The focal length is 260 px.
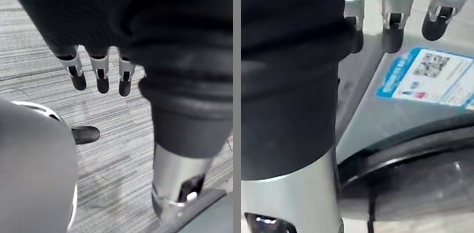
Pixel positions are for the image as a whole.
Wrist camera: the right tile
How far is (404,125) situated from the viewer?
0.251 m

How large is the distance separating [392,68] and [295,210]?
13.1 centimetres

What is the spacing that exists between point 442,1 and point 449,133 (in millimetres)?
160

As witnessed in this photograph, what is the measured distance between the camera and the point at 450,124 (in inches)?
10.04

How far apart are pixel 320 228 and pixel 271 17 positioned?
0.248 feet

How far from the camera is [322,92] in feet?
0.199

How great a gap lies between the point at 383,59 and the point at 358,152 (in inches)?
5.34

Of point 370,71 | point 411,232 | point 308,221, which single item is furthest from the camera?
point 411,232

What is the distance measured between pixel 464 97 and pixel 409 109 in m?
0.047

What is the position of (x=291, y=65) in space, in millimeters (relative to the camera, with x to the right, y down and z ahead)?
(-13, -10, 52)

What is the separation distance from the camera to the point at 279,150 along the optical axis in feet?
0.219

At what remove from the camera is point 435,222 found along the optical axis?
3.694 ft

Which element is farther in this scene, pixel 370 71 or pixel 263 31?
pixel 370 71

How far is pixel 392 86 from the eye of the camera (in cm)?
20.4

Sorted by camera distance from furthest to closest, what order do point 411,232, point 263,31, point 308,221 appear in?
point 411,232, point 308,221, point 263,31

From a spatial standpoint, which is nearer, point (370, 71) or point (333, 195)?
point (333, 195)

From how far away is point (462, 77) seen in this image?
0.203 m

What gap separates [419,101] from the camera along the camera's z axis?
0.222 meters

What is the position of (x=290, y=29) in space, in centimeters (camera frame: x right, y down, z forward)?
(-1.3, -1.6, 4.9)

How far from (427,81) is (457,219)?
0.944 meters

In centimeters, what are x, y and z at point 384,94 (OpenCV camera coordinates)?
(2.2, -1.8, 21.1)

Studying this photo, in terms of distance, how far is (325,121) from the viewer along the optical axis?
0.065 m

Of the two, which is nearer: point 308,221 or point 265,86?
point 265,86
